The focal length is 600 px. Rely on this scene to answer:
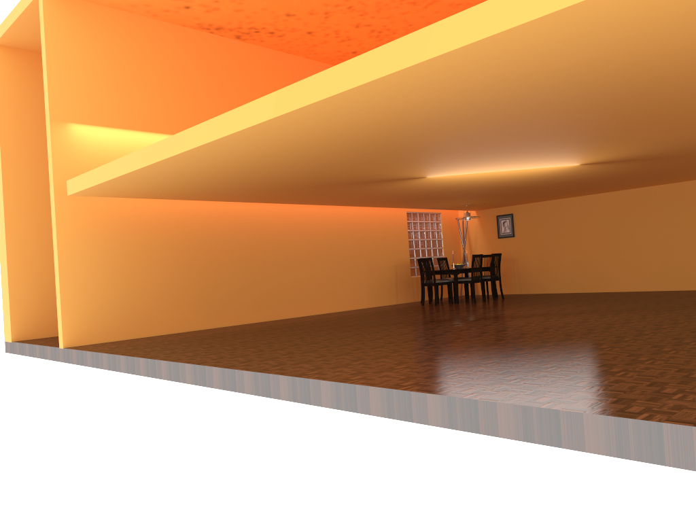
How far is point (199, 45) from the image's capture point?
848cm

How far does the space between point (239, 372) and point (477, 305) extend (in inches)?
224

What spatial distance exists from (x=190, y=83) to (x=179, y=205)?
1733 millimetres

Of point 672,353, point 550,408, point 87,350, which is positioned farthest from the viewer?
point 87,350

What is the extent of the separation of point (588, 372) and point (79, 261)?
5934 millimetres

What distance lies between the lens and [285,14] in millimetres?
8170

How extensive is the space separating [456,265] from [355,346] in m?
5.56

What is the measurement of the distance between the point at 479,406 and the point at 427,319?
14.9 ft

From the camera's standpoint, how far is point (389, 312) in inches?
361

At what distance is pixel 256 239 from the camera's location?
8.97m

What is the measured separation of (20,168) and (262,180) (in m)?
4.32

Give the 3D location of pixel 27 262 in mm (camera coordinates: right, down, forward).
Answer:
(-4585, 24, 8623)

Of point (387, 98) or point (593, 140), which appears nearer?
point (387, 98)

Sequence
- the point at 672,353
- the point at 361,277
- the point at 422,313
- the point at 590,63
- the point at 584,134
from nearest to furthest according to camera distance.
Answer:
the point at 590,63 → the point at 672,353 → the point at 584,134 → the point at 422,313 → the point at 361,277

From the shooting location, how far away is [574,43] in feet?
9.77

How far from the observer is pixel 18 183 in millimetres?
8605

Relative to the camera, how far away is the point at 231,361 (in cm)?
490

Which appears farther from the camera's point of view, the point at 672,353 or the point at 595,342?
the point at 595,342

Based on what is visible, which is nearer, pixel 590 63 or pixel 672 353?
pixel 590 63

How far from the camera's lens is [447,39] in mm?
2979

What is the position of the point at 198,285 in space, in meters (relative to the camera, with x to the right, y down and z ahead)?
(-2.04, 0.34, 8.25)

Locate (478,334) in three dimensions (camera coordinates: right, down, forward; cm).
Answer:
(122, 68, 561)

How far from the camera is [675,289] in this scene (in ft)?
31.6
